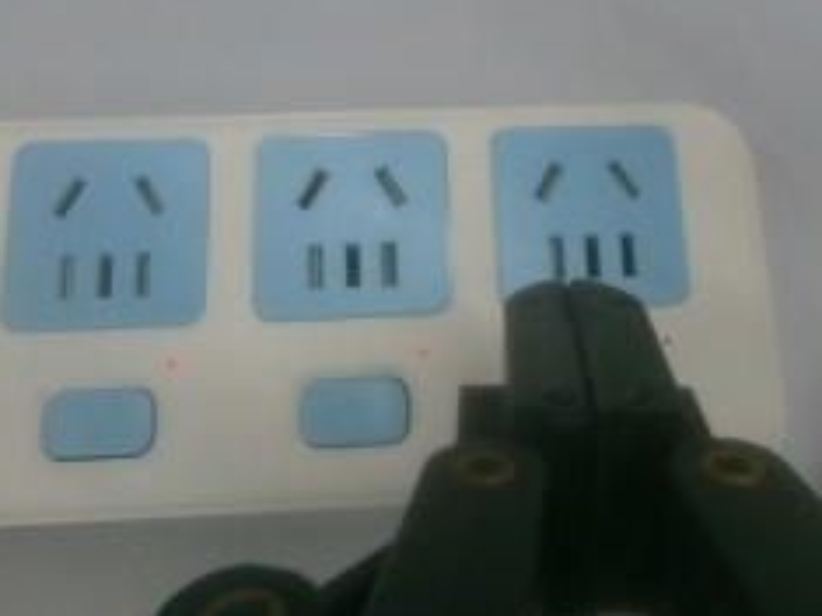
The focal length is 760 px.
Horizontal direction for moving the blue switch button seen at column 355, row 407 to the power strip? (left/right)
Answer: left
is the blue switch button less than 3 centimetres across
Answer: yes
